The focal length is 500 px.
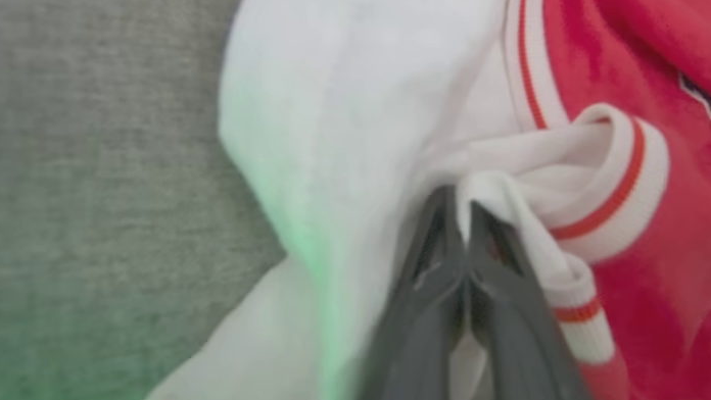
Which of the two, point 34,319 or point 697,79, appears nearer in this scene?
point 34,319

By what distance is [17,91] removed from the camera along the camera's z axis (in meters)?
0.087

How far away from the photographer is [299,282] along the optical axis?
0.294 feet

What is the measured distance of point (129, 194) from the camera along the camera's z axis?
89mm

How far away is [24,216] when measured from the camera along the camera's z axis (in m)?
0.084

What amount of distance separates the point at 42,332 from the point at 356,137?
5.2 cm

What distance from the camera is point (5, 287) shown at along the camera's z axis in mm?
82

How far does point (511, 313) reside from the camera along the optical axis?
2.77 inches

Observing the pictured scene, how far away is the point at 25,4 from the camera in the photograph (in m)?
0.090

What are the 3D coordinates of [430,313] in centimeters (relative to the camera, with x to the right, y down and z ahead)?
(1.0, 1.6, 7.2)

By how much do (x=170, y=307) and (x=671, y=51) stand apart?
154mm

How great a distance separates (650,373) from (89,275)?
11.7 cm

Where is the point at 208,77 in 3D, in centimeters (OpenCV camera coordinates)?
(-2.7, -2.3, 9.7)

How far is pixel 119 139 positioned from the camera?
3.55 inches

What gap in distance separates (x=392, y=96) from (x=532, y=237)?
1.42 inches

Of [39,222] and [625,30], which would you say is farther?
[625,30]

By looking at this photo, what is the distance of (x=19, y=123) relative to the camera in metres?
0.086

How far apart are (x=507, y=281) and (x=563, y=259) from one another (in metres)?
0.019

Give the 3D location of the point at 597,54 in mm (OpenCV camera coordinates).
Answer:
(68, -41, 130)

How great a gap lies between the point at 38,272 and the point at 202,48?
1.73 inches
